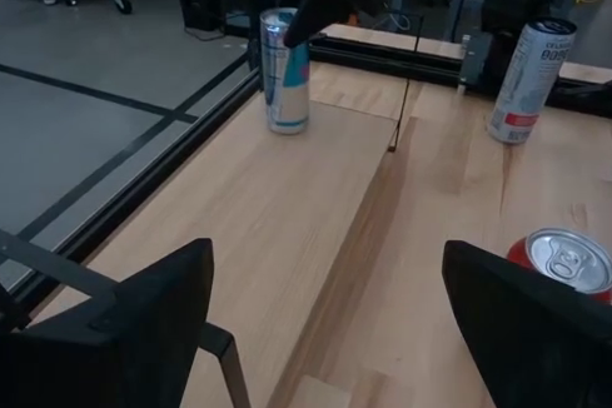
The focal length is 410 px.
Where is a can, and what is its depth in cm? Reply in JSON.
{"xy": [547, 33], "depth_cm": 46.5}
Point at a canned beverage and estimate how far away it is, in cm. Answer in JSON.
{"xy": [556, 252], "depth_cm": 27.0}
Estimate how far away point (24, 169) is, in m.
1.930
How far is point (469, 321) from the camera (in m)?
0.095
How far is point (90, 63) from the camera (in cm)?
280.7
